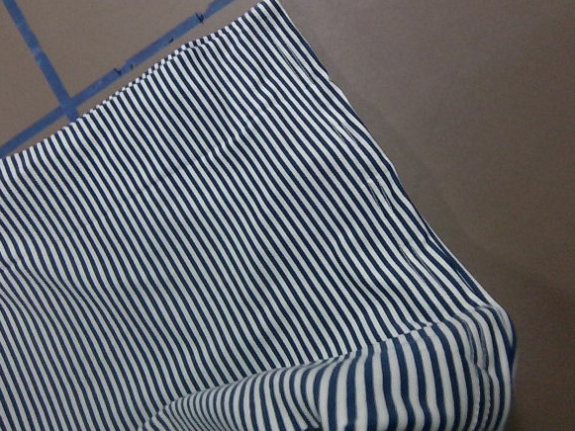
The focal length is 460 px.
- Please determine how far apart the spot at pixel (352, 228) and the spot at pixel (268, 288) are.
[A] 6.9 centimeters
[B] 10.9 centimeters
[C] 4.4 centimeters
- A
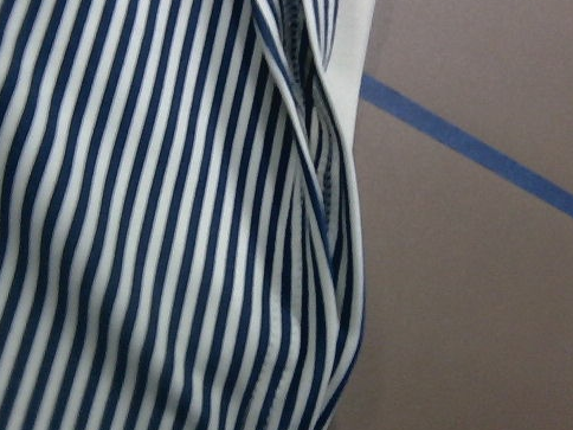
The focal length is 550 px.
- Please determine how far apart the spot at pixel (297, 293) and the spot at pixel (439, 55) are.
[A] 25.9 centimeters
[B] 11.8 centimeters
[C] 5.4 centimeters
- B
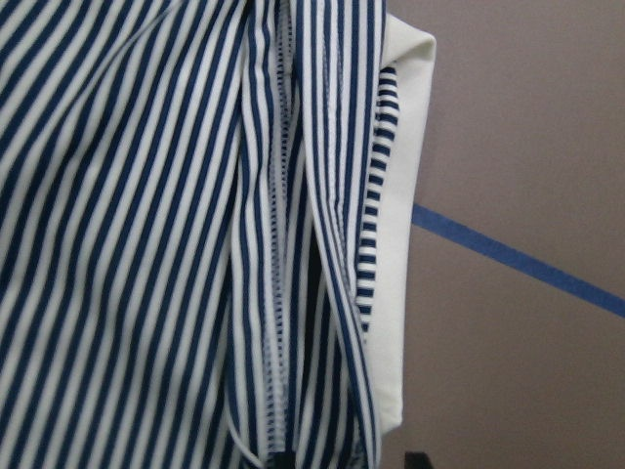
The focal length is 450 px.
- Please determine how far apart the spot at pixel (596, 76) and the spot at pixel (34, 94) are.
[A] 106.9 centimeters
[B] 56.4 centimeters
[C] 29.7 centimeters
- C
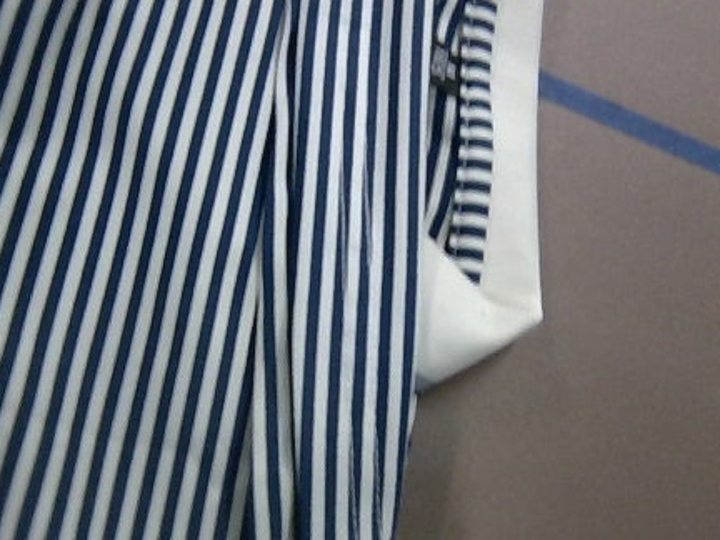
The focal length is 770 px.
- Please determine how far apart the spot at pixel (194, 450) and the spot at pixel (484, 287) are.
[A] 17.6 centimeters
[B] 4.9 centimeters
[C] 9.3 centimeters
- C
